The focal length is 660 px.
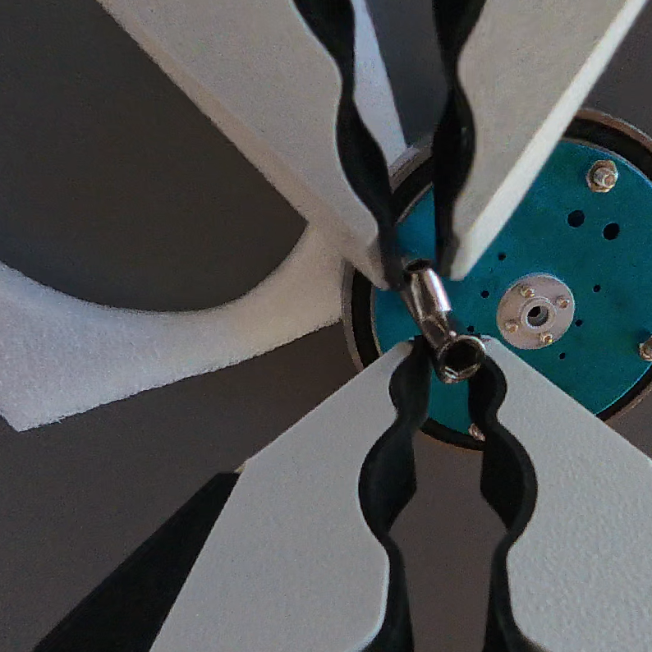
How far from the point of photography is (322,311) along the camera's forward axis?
179 millimetres

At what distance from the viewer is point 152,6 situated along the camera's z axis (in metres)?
0.081

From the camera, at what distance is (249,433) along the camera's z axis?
0.679 ft

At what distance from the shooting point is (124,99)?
6.66 inches

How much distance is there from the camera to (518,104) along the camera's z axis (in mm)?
86

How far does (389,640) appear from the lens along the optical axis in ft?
0.225

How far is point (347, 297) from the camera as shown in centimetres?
16.2

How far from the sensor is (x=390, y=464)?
99 mm

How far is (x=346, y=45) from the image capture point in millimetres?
88
